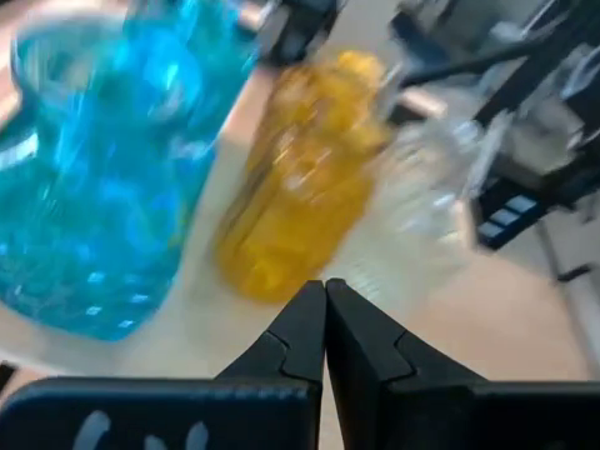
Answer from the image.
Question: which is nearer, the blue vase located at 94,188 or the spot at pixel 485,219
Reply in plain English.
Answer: The blue vase located at 94,188 sits closer.

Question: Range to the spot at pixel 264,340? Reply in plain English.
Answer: The camera is 7.0 cm from the spot at pixel 264,340.

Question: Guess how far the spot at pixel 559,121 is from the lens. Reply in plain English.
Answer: Somewhere near 357.7 cm.

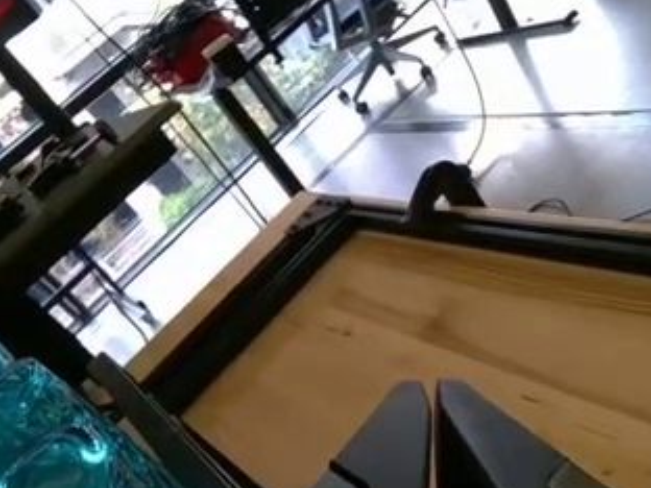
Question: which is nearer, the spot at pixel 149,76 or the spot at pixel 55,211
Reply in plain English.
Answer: The spot at pixel 55,211 sits closer.

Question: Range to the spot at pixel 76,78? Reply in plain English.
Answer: The camera is 315.7 cm from the spot at pixel 76,78.

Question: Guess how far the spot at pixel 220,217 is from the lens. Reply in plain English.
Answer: Somewhere near 349.6 cm.

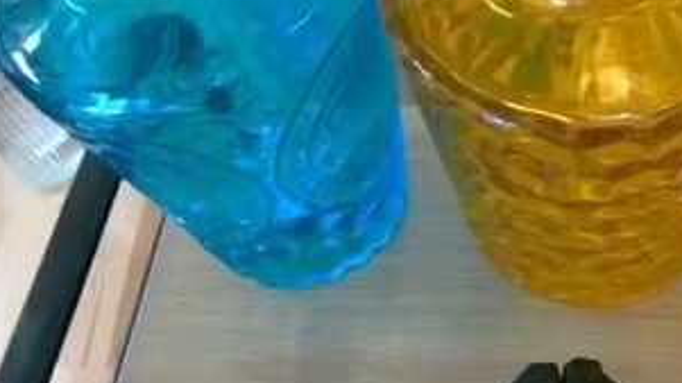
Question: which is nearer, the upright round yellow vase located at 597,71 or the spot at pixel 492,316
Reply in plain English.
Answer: The upright round yellow vase located at 597,71 sits closer.

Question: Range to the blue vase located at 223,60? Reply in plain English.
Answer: The camera is 13.1 cm from the blue vase located at 223,60.

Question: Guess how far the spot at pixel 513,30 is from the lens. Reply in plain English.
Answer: Somewhere near 11.6 cm.

